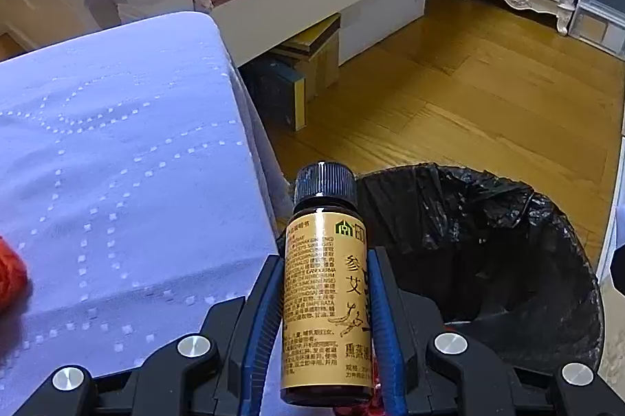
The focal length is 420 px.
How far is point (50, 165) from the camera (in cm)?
20.0
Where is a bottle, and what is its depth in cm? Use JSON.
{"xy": [324, 292], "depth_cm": 10.0}
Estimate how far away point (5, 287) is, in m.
0.130
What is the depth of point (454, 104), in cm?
122.5
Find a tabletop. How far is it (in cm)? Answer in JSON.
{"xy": [79, 141], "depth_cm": 21.3}
